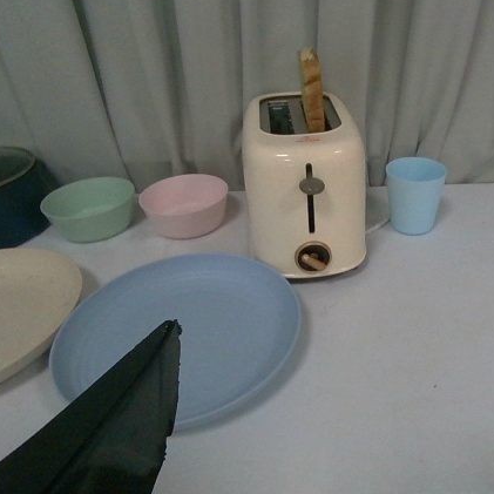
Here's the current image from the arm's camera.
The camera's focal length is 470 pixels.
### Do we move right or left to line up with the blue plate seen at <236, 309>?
left

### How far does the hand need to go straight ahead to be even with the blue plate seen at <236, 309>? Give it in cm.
30.1 cm

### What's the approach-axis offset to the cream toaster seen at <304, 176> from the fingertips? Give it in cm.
34.7 cm

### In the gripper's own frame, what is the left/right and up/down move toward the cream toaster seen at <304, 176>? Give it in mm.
left: 19 mm; down: 127 mm

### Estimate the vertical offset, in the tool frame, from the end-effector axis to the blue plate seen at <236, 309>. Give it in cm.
down: 25.9 cm

